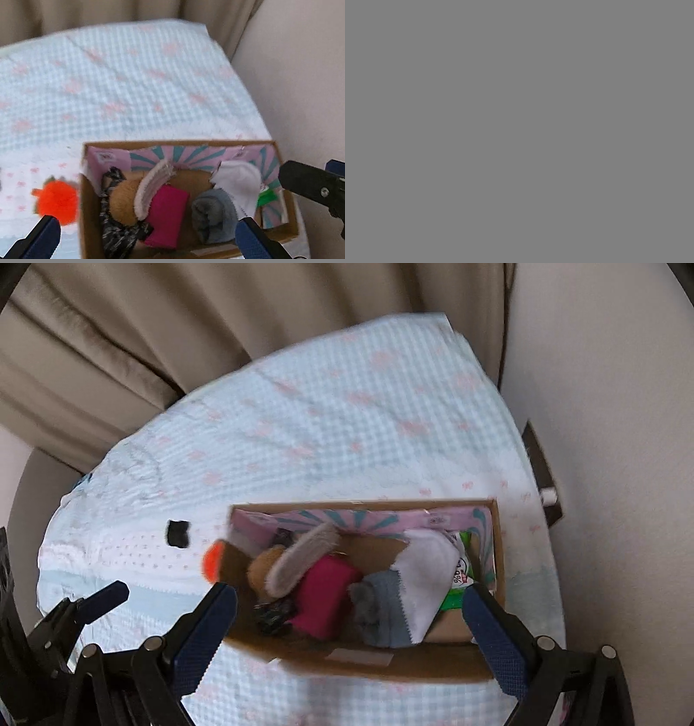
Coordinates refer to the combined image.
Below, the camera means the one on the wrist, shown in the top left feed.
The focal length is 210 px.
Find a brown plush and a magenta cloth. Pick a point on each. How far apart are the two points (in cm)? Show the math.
Brown plush: pixel (123, 200), depth ≈ 31.2 cm
Magenta cloth: pixel (167, 217), depth ≈ 31.6 cm
Offset across the image ≈ 7.3 cm
Depth offset = 31.6 − 31.2 = 0.4 cm
Distance = √(offset across the image² + depth offset²) = √(7.3² + 0.4²) = 7.3 cm
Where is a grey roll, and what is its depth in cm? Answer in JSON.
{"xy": [211, 219], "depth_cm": 30.4}
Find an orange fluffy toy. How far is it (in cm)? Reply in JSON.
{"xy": [55, 202], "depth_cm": 31.7}
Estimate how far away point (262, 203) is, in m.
0.31
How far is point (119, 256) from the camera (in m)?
0.31
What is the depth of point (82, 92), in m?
0.44
